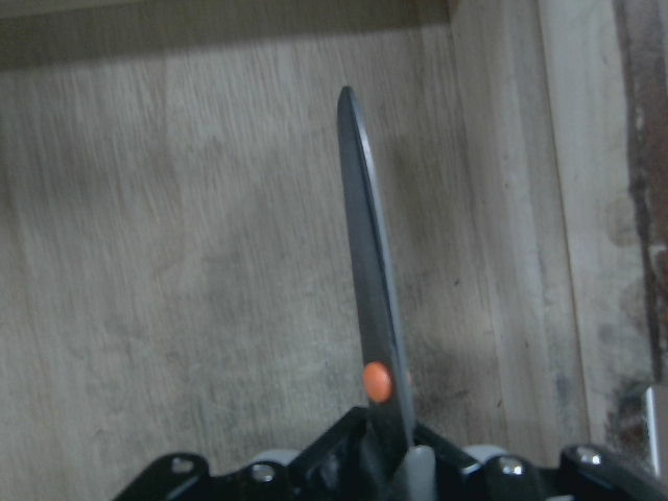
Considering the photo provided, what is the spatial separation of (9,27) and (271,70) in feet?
0.266

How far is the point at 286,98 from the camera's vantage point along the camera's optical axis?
0.163 m

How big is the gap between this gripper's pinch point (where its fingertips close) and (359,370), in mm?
21

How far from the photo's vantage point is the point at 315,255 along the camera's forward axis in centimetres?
16.8

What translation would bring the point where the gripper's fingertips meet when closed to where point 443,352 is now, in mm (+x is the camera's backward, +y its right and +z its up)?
(-18, 28, 21)

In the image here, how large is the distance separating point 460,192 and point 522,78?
0.154ft

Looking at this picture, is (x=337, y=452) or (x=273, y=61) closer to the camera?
(x=337, y=452)

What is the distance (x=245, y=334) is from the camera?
16.7 centimetres

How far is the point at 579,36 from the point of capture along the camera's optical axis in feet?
0.391

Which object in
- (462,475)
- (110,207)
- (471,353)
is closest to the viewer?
(462,475)

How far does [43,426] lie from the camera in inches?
6.30

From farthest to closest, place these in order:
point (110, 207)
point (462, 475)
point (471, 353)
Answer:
1. point (471, 353)
2. point (110, 207)
3. point (462, 475)

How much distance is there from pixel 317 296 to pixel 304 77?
75 millimetres

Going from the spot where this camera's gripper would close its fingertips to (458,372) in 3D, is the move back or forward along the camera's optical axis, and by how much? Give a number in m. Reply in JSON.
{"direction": "forward", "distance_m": 0.020}

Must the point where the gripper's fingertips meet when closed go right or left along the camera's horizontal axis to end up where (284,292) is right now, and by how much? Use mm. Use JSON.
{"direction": "left", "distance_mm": 30}

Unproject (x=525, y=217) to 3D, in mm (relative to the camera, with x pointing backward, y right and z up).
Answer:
(-146, 57, 10)

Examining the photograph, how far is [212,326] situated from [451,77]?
0.394 ft

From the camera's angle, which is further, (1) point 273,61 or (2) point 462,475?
(1) point 273,61

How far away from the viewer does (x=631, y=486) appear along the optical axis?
0.330 feet

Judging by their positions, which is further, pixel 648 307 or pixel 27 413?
pixel 27 413

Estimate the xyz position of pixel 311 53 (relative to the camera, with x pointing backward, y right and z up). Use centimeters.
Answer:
(-16.3, -0.8, 6.7)

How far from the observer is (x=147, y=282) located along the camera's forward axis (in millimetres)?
161

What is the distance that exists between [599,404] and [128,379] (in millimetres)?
148

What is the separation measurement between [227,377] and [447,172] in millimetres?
106

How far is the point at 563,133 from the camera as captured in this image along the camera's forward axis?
0.133 metres

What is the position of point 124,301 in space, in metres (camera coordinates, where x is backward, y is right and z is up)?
(-0.160, -0.070, -0.016)

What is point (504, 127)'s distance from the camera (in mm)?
148
